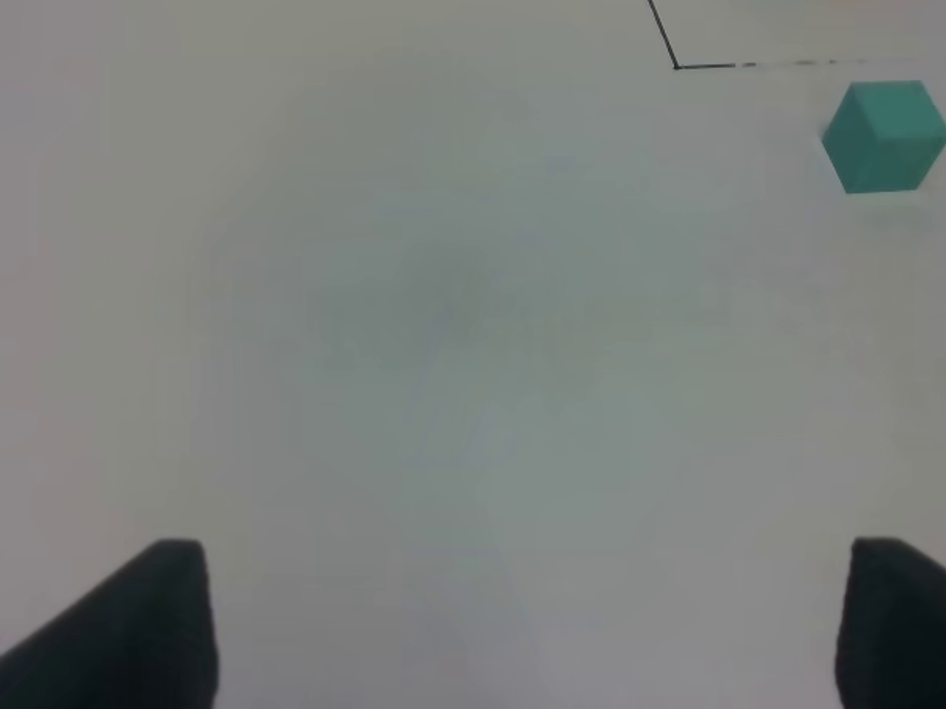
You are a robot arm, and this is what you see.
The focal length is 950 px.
The teal cube at (x=888, y=134) is positioned to the gripper's right.
The approach-axis offset between the TCP and the teal cube at (x=888, y=134) is 0.367 m.
